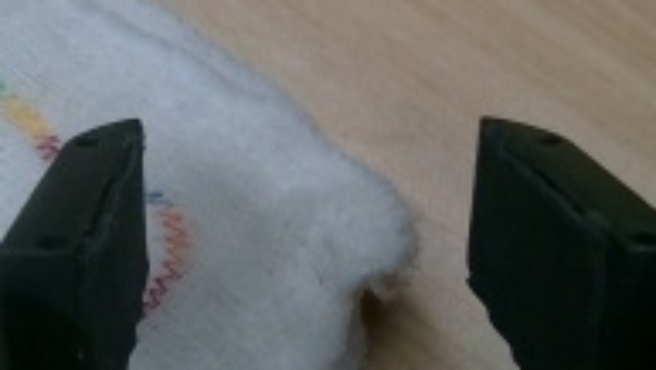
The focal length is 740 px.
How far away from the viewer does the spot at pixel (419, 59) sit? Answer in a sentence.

In this image, the depth of the spot at pixel (419, 59) is roughly 14.4 cm.

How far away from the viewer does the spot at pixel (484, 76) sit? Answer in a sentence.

In this image, the depth of the spot at pixel (484, 76) is roughly 14.4 cm.

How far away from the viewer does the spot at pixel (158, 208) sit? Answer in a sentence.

In this image, the depth of the spot at pixel (158, 208) is roughly 10.8 cm.

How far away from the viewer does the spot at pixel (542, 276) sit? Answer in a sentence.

In this image, the depth of the spot at pixel (542, 276) is roughly 8.2 cm.

